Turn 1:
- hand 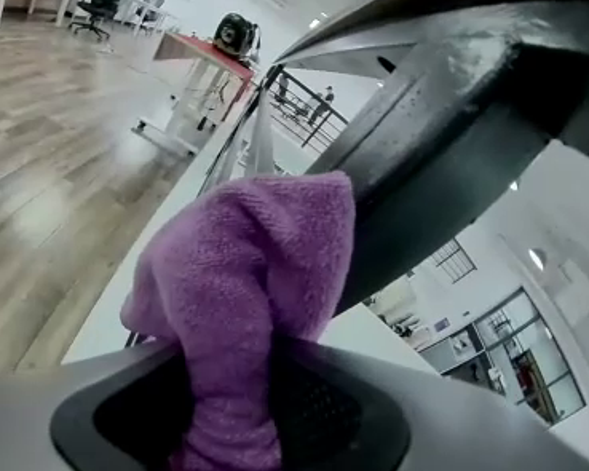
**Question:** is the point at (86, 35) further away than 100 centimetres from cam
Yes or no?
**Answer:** Yes.

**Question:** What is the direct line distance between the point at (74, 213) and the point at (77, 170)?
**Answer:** 32.0 centimetres.

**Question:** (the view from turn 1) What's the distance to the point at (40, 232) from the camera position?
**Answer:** 59.0 centimetres.

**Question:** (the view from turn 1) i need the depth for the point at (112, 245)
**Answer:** 81.6 centimetres.

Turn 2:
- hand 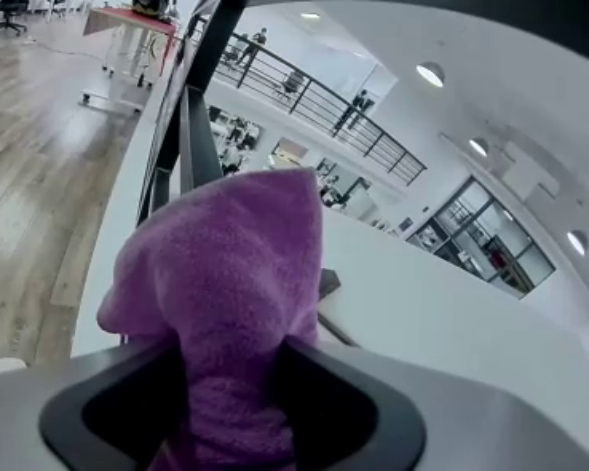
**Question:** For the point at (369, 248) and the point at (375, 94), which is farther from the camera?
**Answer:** The point at (375, 94).

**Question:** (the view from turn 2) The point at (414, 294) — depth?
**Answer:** 144.4 centimetres.

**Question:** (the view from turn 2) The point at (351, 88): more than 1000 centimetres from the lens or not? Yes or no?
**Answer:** No.

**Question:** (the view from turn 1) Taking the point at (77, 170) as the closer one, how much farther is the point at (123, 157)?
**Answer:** 31.2 centimetres.

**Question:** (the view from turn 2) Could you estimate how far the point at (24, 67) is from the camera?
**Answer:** 104.7 centimetres.

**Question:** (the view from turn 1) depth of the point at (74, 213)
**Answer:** 74.8 centimetres.

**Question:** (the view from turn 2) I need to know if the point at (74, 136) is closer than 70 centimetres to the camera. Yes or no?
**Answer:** No.

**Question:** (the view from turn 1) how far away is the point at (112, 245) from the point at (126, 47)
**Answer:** 424.4 centimetres.

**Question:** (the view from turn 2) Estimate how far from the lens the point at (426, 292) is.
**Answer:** 139.1 centimetres.

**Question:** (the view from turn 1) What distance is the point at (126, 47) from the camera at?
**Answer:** 269.8 centimetres.

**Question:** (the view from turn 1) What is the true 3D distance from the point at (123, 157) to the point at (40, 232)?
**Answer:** 78.0 centimetres.

